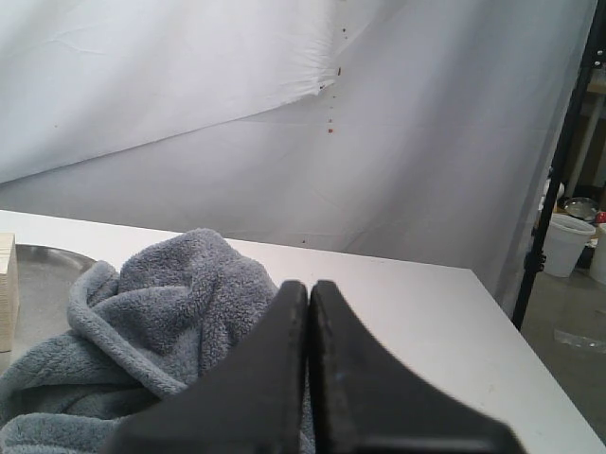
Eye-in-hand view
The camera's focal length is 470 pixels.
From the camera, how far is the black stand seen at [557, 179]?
935 mm.
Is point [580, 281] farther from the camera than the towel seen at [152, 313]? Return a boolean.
True
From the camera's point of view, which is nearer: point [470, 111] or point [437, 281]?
Point [437, 281].
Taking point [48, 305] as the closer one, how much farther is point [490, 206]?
528 mm.
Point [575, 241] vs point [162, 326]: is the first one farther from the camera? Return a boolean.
True
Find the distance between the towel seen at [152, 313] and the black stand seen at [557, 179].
869 mm.
